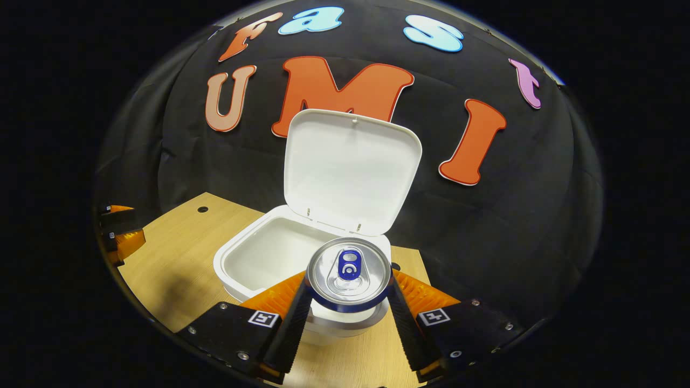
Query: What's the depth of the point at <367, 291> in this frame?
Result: The depth is 10.4 cm.
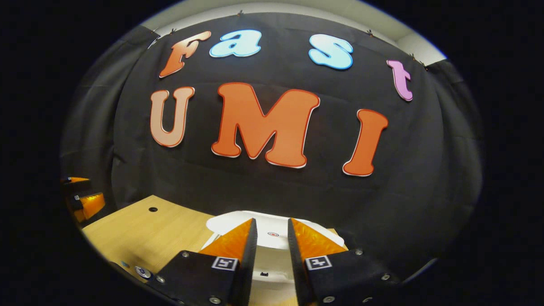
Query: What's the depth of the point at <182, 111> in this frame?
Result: The depth is 48.8 cm.
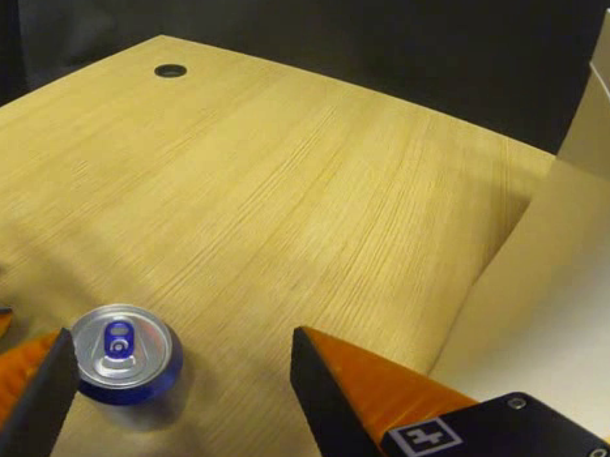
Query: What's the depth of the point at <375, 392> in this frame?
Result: The depth is 11.8 cm.
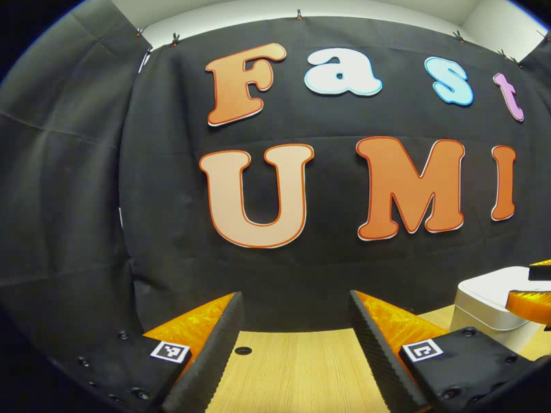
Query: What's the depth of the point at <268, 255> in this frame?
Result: The depth is 54.3 cm.
